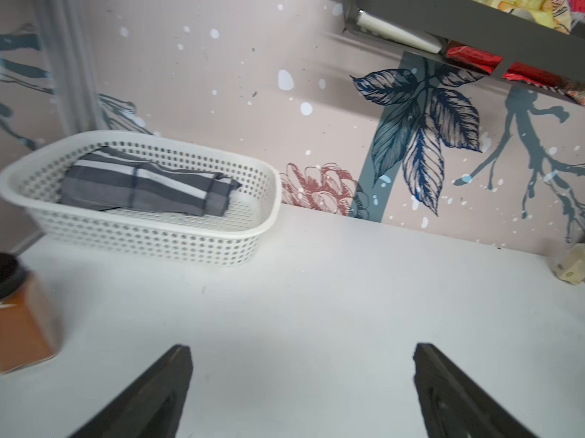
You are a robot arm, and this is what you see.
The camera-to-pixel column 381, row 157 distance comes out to 52.6 cm.
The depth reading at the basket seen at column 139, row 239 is 34.1 cm.
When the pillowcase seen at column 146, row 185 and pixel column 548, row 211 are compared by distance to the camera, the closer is the pillowcase seen at column 146, row 185.
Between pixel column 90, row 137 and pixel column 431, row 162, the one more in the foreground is pixel column 90, row 137.
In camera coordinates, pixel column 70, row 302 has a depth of 30.7 cm.
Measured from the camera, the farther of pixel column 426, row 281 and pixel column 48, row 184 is pixel column 426, row 281.
